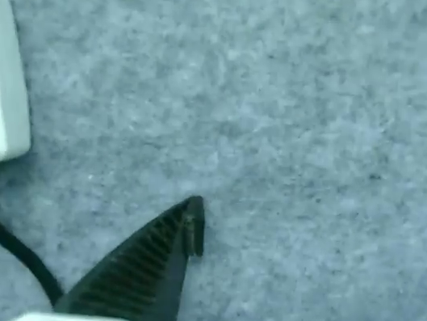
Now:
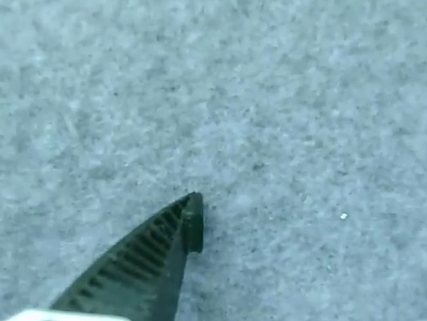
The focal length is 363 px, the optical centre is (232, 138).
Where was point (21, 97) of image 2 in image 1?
[178, 23]
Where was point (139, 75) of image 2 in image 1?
[299, 46]
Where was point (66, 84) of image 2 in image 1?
[227, 28]
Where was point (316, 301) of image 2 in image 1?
[375, 314]
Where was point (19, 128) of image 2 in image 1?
[165, 54]
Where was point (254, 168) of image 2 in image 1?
[370, 177]
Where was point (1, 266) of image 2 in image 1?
[100, 181]
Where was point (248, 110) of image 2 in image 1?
[387, 120]
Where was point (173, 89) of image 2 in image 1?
[326, 73]
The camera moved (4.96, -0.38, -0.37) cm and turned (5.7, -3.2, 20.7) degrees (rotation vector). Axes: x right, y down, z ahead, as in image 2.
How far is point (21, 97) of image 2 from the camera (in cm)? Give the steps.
Match in image 1: (178, 23)
Lens distortion: small
Corrected for the turn = (178, 23) rotated by (-5.7, 3.2, -20.7) degrees = (170, 84)
Disparity in x = 170 - 21 = 149 px
Pixels from centre = 170 - 232 = -62 px
Depth = (focal length × move right - pixels from centre × move ahead) / disparity = (363 × 4.96 - (-62) × (-0.37)) / 149 = (1800.48 - 22.94) / 149 = 1777.54 / 149 = 11.9 cm
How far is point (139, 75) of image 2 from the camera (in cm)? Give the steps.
Match in image 1: (299, 46)
Lens distortion: small
Corrected for the turn = (299, 46) rotated by (-5.7, 3.2, -20.7) degrees = (288, 61)
Disparity in x = 288 - 139 = 149 px
Pixels from centre = 288 - 232 = 56 px
Depth = (focal length × move right - pixels from centre × move ahead) / disparity = (363 × 4.96 - 56 × (-0.37)) / 149 = (1800.48 - (-20.72)) / 149 = 1821.2 / 149 = 12.2 cm
